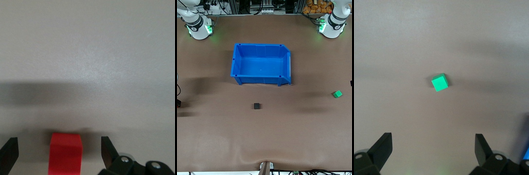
- How far must the arm move sideways so the gripper is aligned with the red cube seen at x=65, y=152, in centimeters? Answer in JSON. Positive means right.
- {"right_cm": 0.7}
